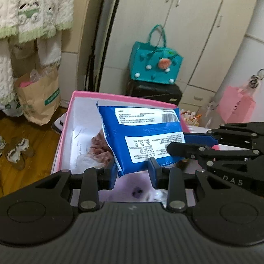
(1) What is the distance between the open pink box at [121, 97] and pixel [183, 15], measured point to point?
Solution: Around 89 cm
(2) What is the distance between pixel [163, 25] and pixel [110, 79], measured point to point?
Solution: Around 52 cm
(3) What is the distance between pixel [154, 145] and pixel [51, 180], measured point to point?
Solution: Around 12 cm
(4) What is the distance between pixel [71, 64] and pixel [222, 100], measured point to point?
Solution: Around 121 cm
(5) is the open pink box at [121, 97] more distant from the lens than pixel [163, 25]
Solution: No
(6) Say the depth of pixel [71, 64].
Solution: Around 100 cm
